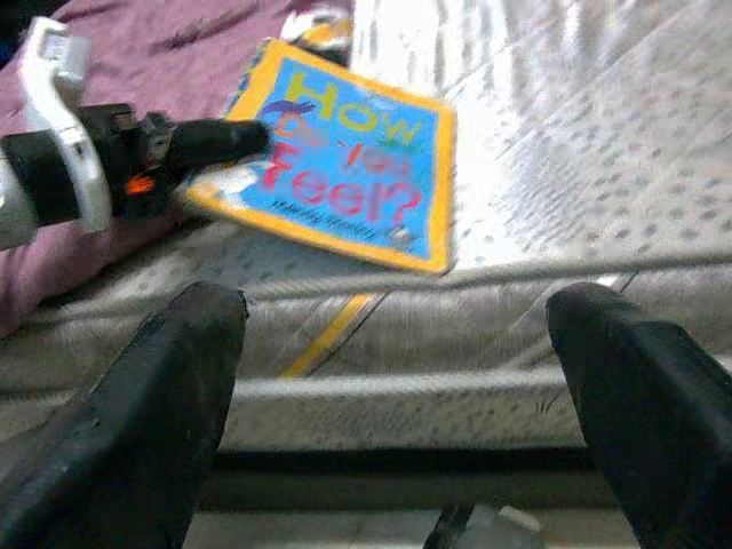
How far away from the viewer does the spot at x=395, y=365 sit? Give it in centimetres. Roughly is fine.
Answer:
The range from the camera to the spot at x=395, y=365 is 30 cm.
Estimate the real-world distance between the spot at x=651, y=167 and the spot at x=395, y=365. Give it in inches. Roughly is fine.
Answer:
The distance separating the spot at x=651, y=167 and the spot at x=395, y=365 is roughly 8 in.
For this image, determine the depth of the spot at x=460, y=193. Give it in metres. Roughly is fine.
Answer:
The spot at x=460, y=193 has a depth from the camera of 0.32 m.
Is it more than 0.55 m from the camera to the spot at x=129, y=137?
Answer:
No
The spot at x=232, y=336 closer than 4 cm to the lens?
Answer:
No
